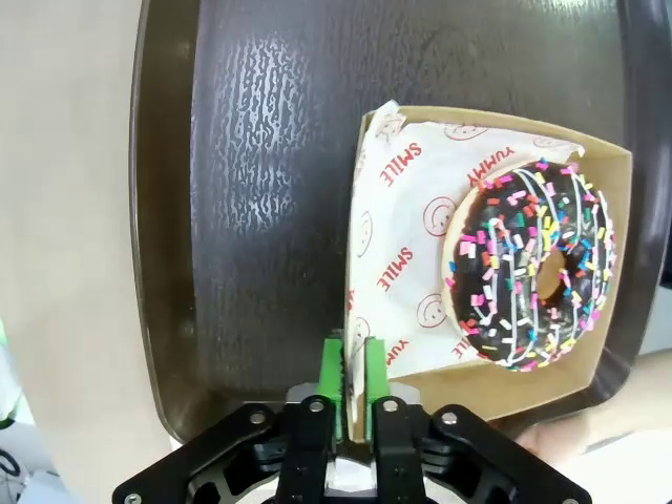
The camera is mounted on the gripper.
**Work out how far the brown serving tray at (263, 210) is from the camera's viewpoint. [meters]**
It's roughly 0.353 meters from the lens.

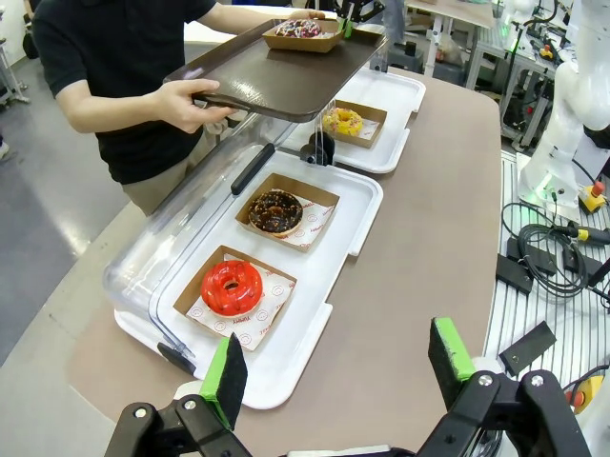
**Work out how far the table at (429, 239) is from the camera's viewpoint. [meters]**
It's roughly 0.593 meters from the lens.

